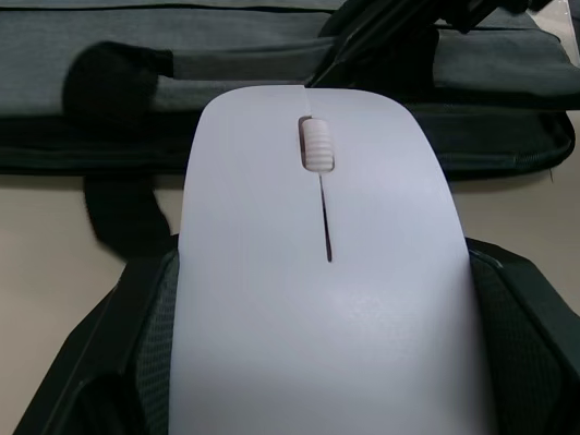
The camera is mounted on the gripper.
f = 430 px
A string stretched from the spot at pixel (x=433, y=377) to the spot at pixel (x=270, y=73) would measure 17.0 cm.
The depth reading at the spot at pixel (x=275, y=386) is 6.9 cm.
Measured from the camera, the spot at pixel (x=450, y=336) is 7.7 cm away.
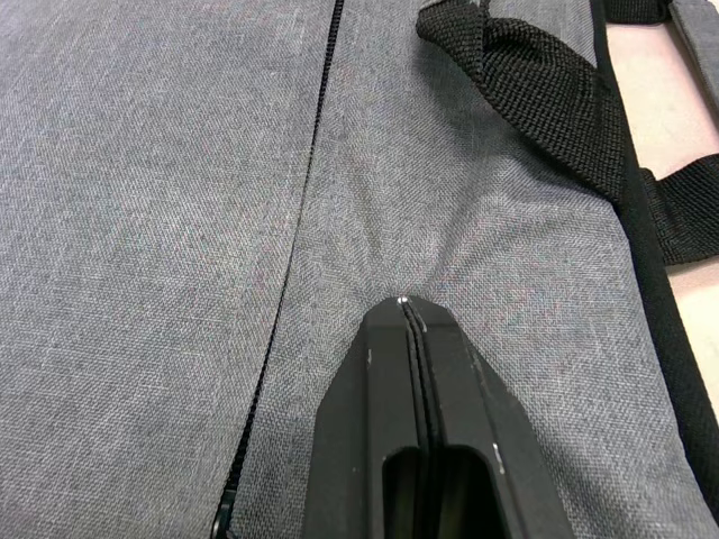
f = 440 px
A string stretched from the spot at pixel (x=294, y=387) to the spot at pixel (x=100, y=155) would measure 8.3 cm.
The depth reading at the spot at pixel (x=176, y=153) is 11.7 cm.
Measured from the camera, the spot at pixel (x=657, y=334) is 9.4 cm away.
